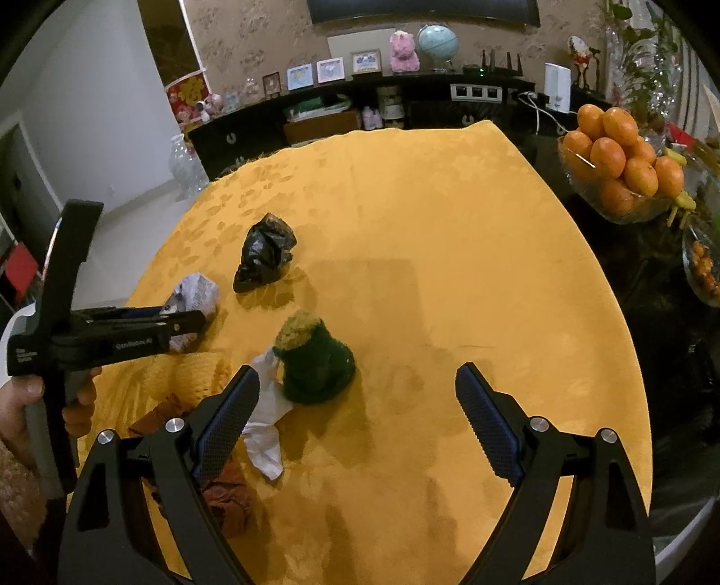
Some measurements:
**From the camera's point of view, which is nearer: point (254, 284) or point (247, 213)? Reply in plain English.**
Point (254, 284) is nearer the lens.

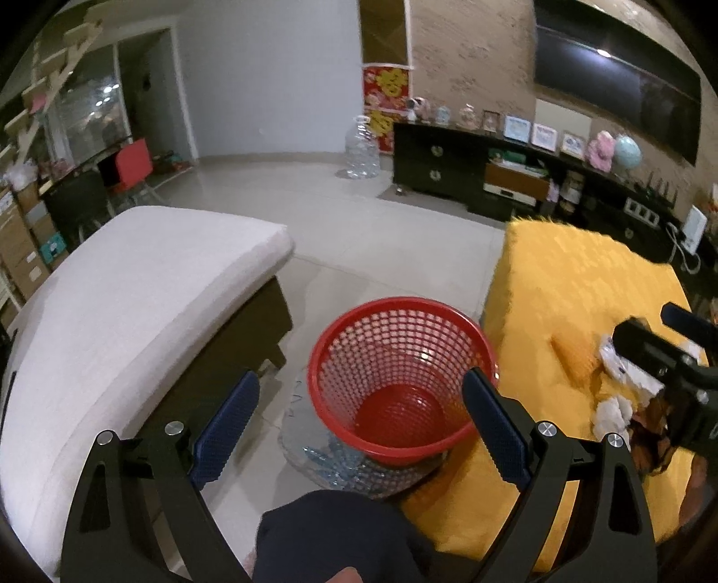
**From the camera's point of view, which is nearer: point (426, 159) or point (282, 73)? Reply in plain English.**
Point (426, 159) is nearer the lens.

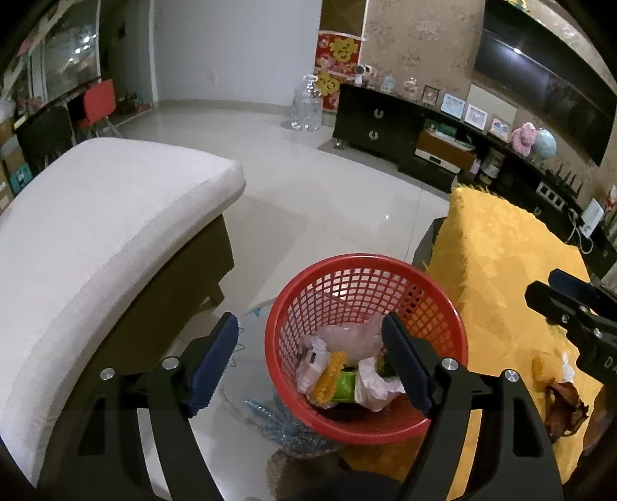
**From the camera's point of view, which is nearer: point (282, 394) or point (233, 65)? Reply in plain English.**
Point (282, 394) is nearer the lens.

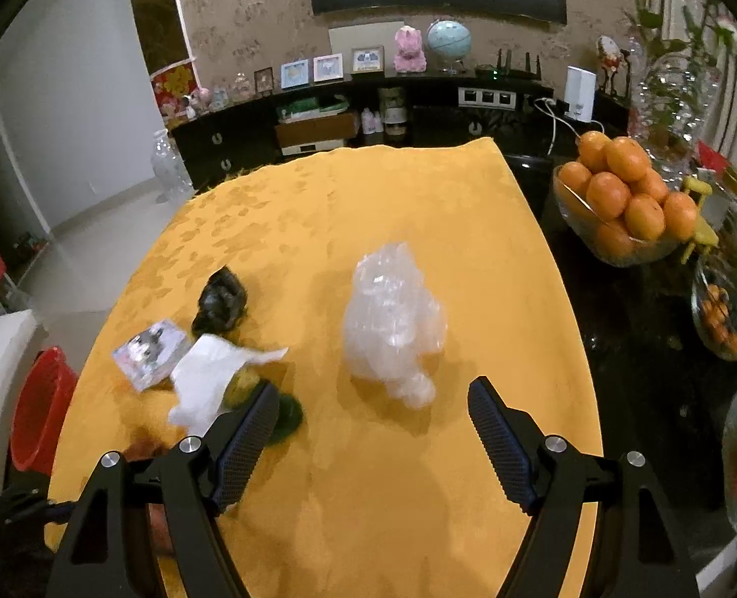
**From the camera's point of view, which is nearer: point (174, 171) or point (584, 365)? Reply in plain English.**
Point (584, 365) is nearer the lens.

